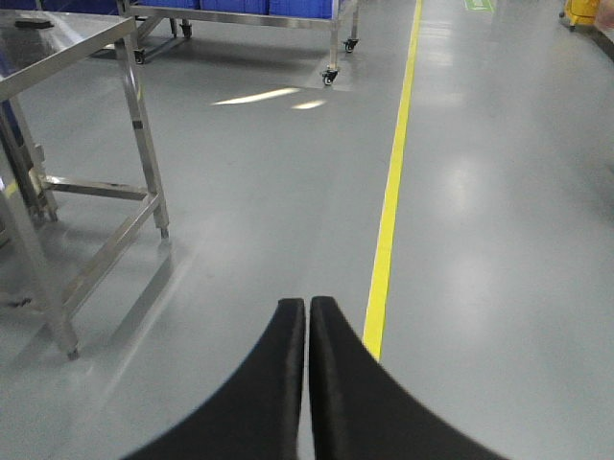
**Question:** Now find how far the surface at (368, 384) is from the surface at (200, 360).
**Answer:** 1.3 m

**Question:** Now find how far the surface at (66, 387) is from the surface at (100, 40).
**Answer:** 0.9 m

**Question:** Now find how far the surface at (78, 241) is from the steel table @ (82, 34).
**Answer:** 0.9 m

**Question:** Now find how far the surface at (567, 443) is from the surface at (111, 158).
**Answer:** 2.1 m

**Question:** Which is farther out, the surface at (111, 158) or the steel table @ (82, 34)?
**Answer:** the surface at (111, 158)

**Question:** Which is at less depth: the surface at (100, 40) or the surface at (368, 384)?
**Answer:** the surface at (368, 384)

